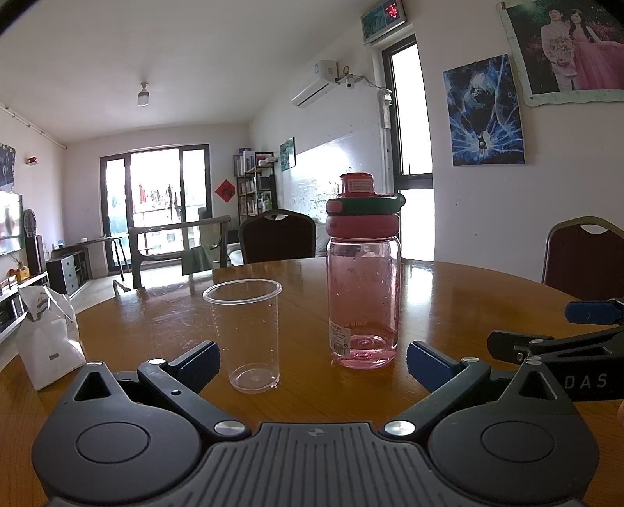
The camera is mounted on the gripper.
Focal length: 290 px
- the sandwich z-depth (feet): No sandwich visible.
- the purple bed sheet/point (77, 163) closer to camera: No purple bed sheet visible.
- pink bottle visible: 1.
